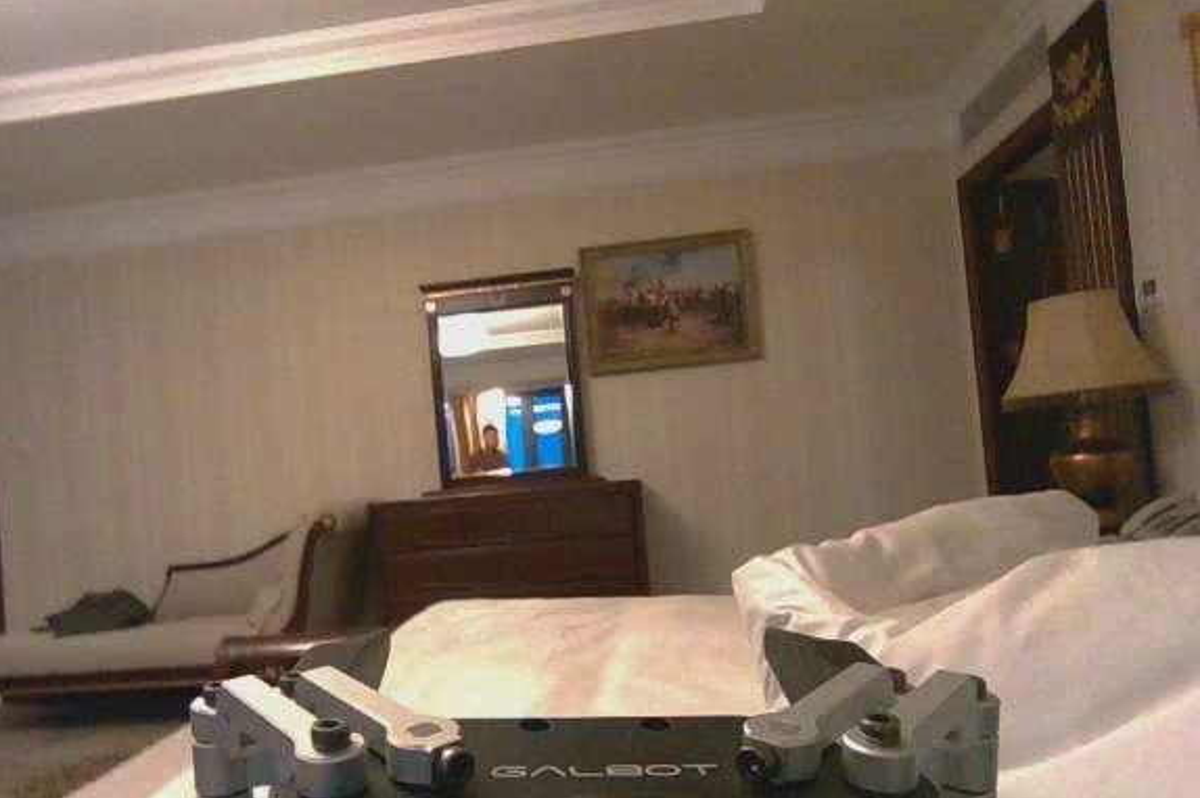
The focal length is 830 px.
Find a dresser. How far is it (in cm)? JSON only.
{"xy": [565, 535], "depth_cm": 321.9}
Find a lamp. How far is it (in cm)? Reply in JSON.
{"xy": [1081, 362], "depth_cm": 222.2}
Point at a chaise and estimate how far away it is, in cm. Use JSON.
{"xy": [199, 650], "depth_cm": 321.0}
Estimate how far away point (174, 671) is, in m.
3.225
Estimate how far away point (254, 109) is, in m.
3.123
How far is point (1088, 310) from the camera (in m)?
2.258
